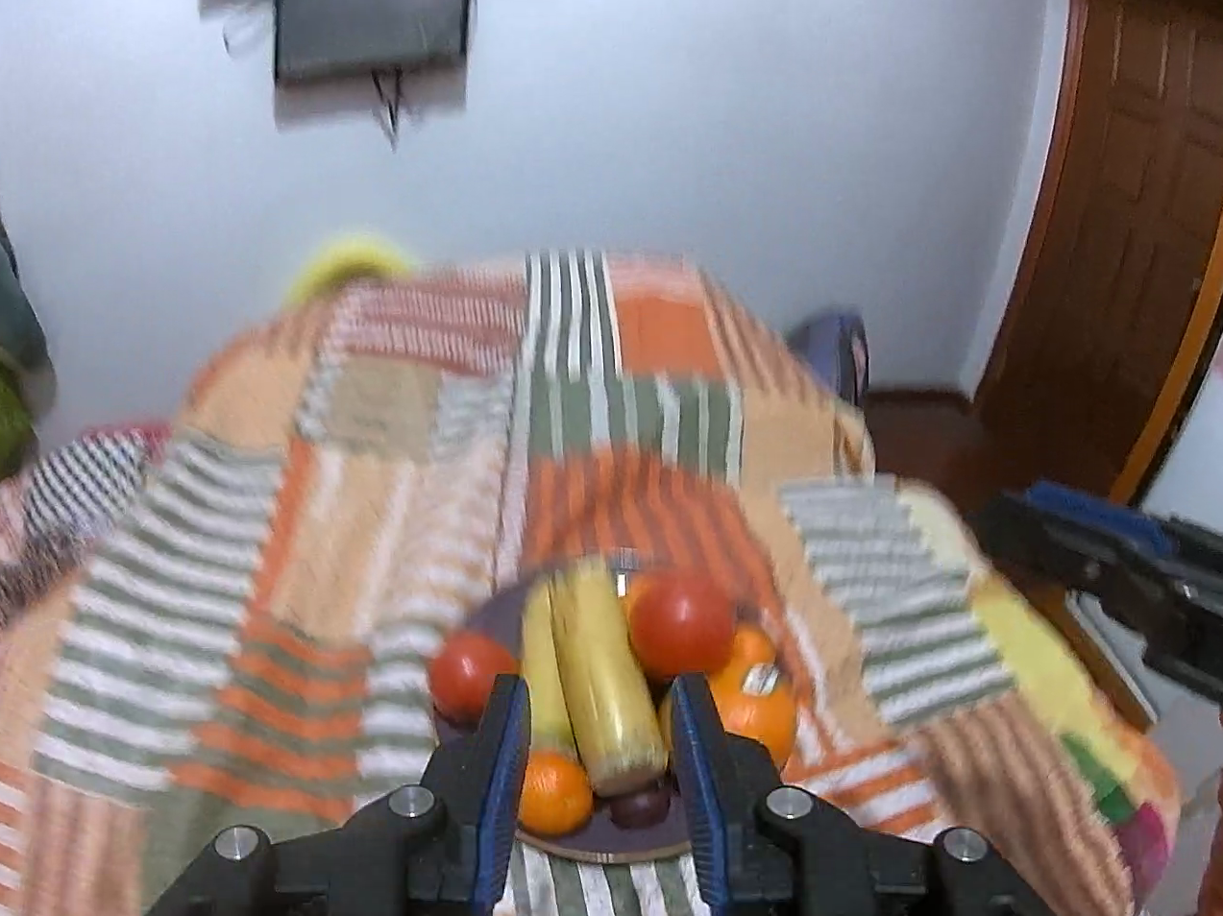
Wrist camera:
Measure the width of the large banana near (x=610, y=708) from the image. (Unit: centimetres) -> around 3.5 centimetres
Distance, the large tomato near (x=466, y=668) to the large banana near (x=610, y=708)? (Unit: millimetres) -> around 72 millimetres
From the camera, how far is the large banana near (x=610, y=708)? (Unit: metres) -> around 0.250 metres
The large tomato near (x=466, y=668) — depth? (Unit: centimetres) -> around 27.0 centimetres
